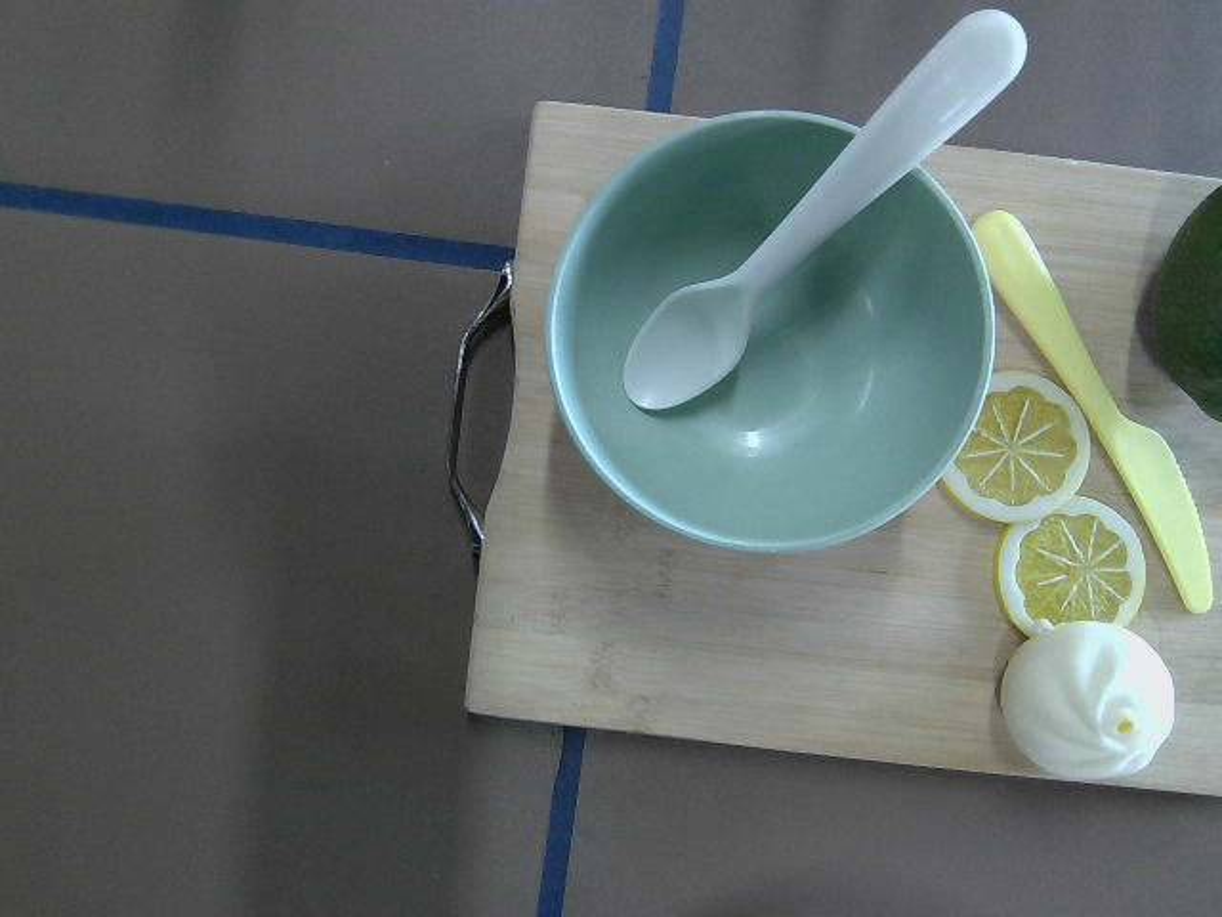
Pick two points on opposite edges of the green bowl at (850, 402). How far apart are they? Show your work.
True size ~ 13.6 cm
Edges: (583, 217), (957, 451)
Size in the image = sqrt((957 - 583)**2 + (451 - 217)**2) = 441 px
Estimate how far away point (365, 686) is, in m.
0.35
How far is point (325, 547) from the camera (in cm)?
35.5
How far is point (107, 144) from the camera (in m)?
0.36
